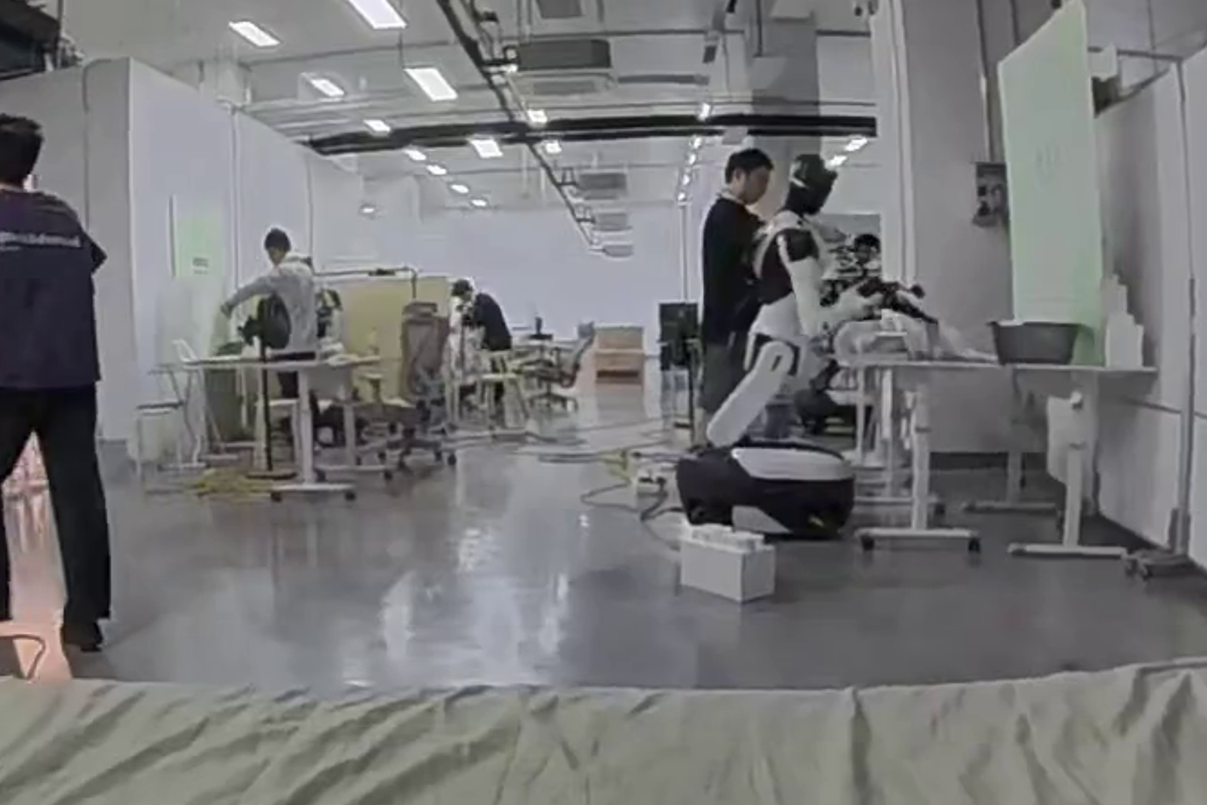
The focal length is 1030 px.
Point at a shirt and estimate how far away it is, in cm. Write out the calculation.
Location: (737, 222)
Opposite edges: (725, 343), (732, 196)
Span in the image = √((732 - 725)² + (343 - 196)²) = 147 px
Physical span ≈ 64.1 cm
Distance = focal length × physical span / span in the image = 1030 × 64.1 / 147 = 449.1 cm
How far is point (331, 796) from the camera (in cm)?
79.3
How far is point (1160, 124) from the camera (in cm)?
306.7
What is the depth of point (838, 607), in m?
3.077
